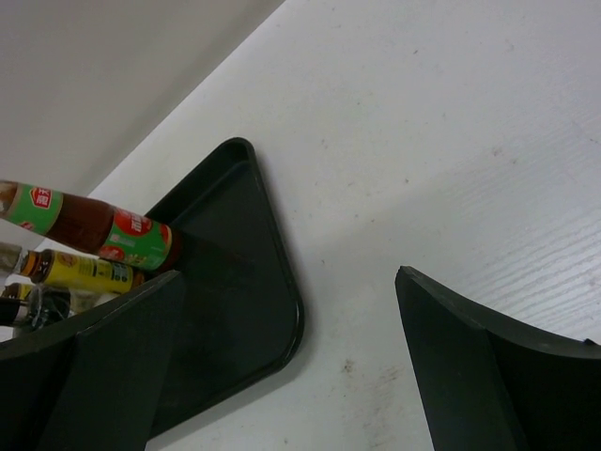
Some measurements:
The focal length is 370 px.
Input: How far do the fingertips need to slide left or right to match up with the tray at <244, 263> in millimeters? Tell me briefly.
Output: Looks like 47 mm to the left.
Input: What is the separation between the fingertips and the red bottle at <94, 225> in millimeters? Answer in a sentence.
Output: I'd put it at 265 mm.
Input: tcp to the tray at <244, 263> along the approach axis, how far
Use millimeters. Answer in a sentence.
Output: It's 114 mm.
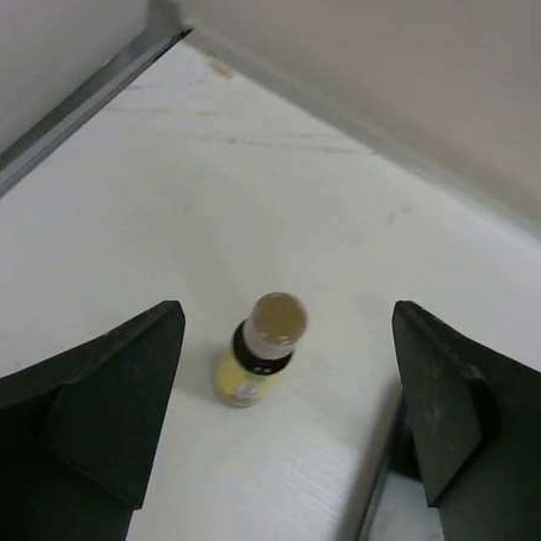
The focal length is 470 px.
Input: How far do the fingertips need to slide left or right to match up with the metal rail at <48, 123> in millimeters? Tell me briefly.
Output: Looks like 245 mm to the left.
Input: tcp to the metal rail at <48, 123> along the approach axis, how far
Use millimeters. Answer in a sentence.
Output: It's 313 mm.
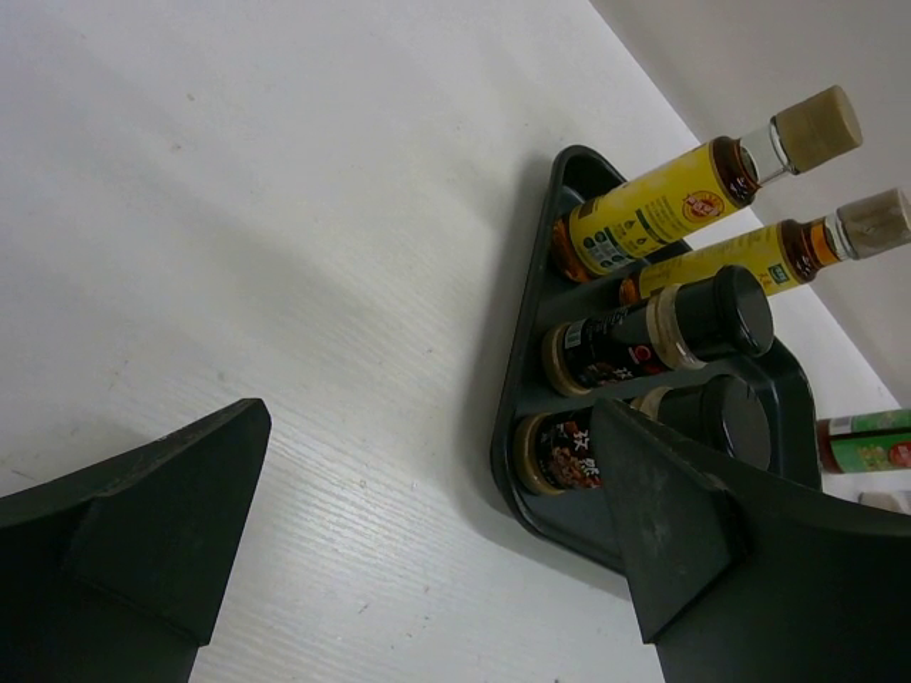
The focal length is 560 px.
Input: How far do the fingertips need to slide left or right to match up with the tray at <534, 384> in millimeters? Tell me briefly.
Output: Looks like 52 mm to the right.
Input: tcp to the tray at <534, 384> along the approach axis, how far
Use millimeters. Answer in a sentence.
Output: It's 89 mm.
